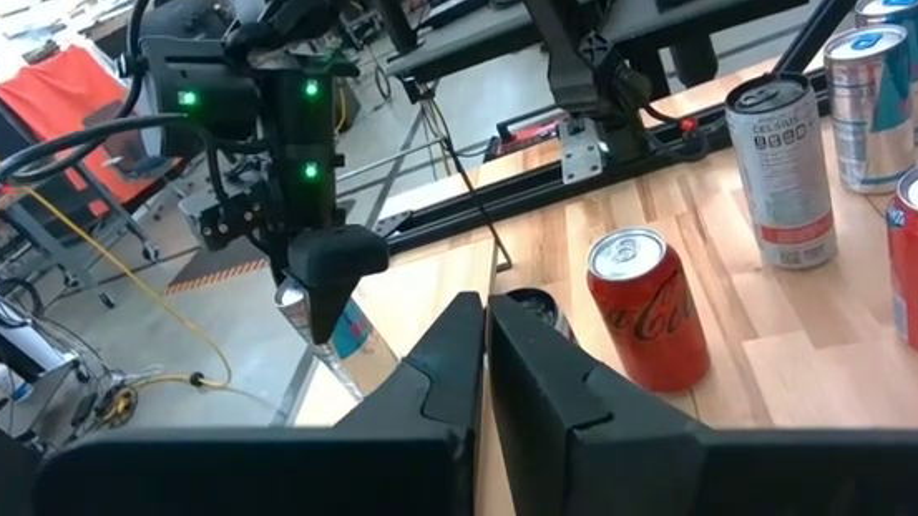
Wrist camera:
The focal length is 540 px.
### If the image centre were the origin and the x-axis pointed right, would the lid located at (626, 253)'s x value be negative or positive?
positive

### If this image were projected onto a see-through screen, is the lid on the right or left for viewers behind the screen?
left

